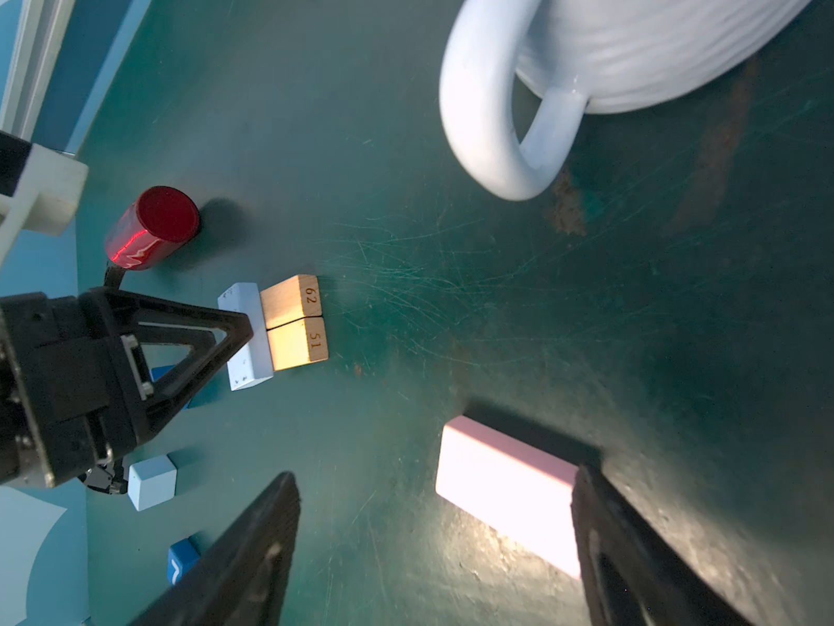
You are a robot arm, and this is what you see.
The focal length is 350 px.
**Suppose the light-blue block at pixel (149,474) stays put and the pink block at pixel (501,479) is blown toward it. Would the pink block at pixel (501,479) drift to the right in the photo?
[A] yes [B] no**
B

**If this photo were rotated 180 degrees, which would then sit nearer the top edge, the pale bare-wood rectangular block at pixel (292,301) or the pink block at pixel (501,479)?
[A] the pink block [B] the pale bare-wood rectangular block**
A

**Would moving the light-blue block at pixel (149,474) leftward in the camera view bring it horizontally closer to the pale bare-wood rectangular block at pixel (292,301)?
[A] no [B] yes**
A

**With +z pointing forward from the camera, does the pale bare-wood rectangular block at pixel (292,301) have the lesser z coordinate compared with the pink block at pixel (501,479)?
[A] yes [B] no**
B

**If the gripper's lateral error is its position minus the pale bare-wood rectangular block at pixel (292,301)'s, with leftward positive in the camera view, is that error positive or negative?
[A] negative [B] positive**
A

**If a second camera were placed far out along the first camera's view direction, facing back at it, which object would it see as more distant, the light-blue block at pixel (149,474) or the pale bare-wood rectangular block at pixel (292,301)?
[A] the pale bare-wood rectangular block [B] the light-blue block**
A

